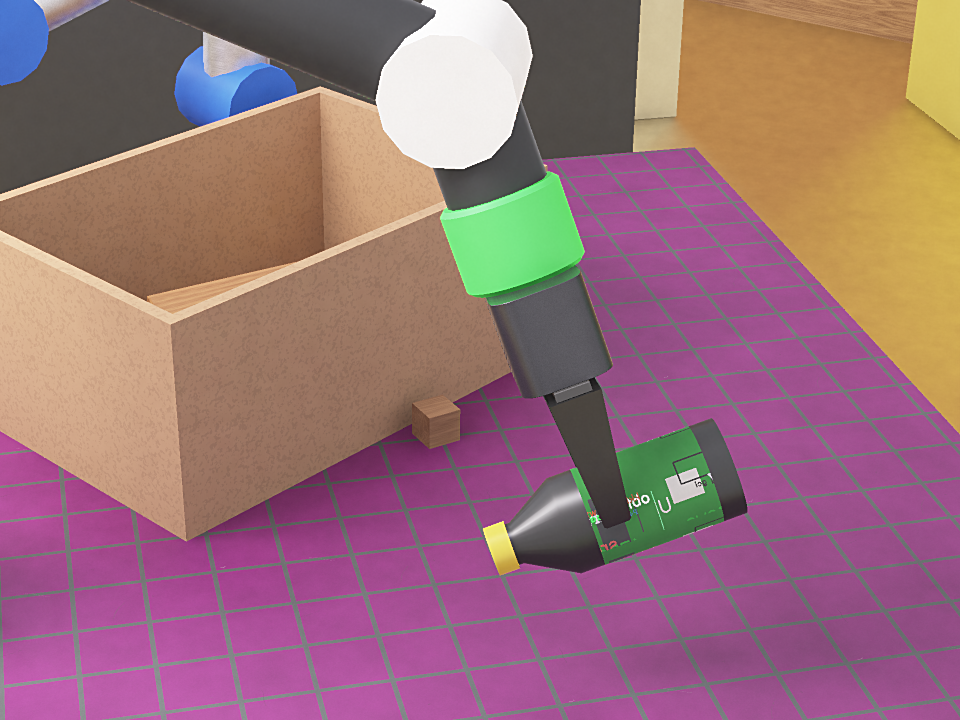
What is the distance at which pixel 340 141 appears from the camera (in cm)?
161.3

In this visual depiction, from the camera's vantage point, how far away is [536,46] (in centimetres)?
212.2

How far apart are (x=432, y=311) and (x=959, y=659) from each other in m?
0.471

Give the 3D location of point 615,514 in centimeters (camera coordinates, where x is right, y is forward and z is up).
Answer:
(7.9, 108.4, -9.0)

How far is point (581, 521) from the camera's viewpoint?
3.584ft

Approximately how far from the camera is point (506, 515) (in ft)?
4.381

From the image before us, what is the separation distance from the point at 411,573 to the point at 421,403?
0.189 meters

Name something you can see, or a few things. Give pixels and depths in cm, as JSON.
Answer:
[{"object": "block", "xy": [436, 421], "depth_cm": 140.8}]

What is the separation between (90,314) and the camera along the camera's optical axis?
128.4cm

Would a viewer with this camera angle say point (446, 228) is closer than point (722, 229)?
Yes

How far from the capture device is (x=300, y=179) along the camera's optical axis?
1627 mm

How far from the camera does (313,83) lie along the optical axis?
2079 millimetres

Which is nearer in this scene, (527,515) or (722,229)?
(527,515)

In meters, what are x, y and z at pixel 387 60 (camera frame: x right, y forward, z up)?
(-0.051, 1.029, 0.165)

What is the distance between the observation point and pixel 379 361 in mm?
1394

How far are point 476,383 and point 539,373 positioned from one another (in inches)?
17.80

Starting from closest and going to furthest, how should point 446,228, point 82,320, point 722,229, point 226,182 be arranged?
point 446,228
point 82,320
point 226,182
point 722,229

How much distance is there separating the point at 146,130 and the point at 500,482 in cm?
85.5
